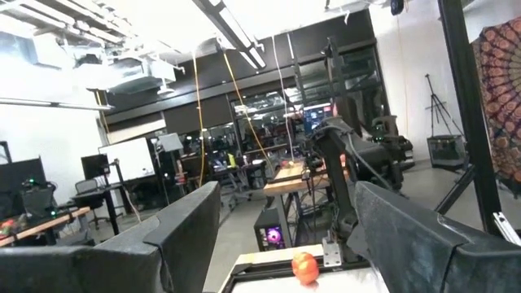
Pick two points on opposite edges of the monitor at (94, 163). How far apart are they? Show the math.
Physical span ≈ 27.9 cm
Edges: (93, 155), (97, 175)
Apparent span = sqrt((97 - 93)^2 + (175 - 155)^2) = 20 px
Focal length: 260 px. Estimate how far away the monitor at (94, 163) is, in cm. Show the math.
Distance from the camera = focal length * physical span / apparent span = 260 * 27.9 / 20 = 362.7 cm
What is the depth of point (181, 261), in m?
0.069
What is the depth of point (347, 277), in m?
0.723
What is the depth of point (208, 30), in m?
3.964
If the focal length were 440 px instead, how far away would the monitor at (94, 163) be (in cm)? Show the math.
Distance from the camera = focal length * physical span / apparent span = 440 * 27.9 / 20 = 613.8 cm
